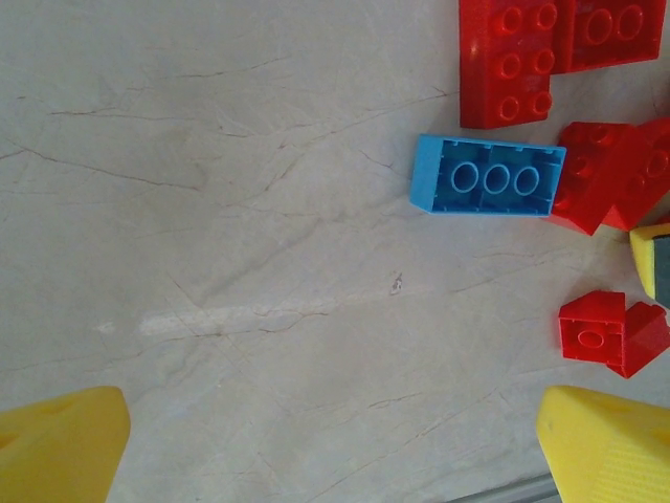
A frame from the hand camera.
Relative to the camera, the red lego at column 508, row 58 sits at a depth of 6 inches.
To line up on the red lego at column 508, row 58, the camera view shows the gripper should go up.
Distance from the claw tips to the blue brick is estimated at 5 inches.
The left/right gap between the gripper fingers and the red lego at column 508, row 58 measures 3 inches to the right.
